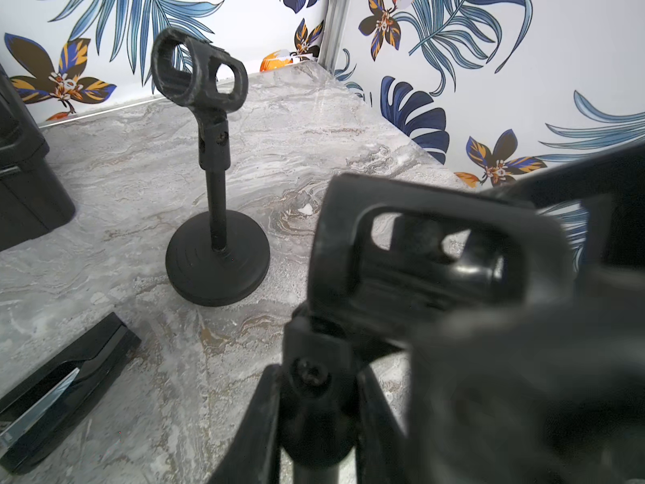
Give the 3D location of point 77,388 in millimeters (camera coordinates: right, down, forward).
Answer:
(-190, 106, 215)

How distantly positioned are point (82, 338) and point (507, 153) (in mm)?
624

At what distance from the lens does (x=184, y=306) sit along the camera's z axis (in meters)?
0.289

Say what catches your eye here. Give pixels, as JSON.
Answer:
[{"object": "microphone clip", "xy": [422, 259]}, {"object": "black pole", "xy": [314, 475]}]

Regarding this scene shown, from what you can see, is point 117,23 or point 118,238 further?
point 117,23

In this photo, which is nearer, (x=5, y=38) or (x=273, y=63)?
(x=5, y=38)

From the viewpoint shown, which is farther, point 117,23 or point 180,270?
point 117,23

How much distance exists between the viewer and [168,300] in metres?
0.289

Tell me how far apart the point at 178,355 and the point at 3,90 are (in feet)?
0.867

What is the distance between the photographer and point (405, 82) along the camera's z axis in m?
0.550

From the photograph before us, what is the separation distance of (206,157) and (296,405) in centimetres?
18.9

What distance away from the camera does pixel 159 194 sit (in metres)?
0.352

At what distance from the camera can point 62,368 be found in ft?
0.719

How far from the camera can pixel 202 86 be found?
0.152 metres

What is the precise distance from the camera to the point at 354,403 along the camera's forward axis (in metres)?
0.075

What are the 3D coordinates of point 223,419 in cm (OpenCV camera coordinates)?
(-8.8, 14.7, 24.7)

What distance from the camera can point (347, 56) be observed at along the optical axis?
0.623 meters
